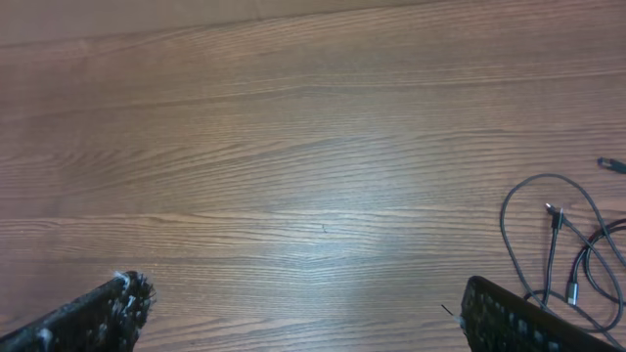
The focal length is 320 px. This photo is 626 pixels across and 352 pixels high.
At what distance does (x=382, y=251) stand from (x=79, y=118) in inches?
24.30

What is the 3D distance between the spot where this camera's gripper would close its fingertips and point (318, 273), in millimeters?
407

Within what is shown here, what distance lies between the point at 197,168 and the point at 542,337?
54.9 cm

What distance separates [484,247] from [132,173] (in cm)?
59.6

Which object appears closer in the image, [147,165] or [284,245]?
[284,245]

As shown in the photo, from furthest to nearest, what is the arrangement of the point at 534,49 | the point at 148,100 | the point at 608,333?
the point at 148,100 > the point at 534,49 > the point at 608,333

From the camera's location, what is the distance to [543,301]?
0.436 meters

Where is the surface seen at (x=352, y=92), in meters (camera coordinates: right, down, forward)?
(0.074, -0.143, 0.551)

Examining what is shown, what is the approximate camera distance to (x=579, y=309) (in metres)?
0.430

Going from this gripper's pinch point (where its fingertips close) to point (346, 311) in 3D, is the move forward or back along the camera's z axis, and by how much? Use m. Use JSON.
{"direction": "forward", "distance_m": 0.372}

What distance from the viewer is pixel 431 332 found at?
44.5cm

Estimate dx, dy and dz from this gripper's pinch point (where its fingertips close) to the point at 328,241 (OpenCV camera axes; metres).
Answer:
(0.028, 0.069, 0.400)

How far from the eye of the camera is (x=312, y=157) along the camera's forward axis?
531mm

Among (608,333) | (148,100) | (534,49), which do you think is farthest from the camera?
(148,100)

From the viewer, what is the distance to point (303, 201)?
20.26 inches

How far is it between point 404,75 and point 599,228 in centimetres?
36.6

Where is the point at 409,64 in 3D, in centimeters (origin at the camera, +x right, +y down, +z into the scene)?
(17.3, -19.3, 55.0)

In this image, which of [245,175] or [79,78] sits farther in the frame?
[79,78]

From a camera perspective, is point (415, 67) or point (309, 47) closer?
point (415, 67)

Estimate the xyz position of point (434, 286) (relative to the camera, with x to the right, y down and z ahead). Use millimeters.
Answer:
(182, 162, 460)

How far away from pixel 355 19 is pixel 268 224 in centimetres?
40.6

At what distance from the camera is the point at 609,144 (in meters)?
0.477

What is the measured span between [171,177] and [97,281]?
0.690 feet

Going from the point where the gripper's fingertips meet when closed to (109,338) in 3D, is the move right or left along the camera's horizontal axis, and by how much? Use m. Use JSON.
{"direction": "left", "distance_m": 0.049}

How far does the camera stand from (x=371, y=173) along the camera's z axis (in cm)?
51.2

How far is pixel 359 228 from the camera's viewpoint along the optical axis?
0.493 meters

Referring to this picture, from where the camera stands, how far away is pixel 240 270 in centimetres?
50.1
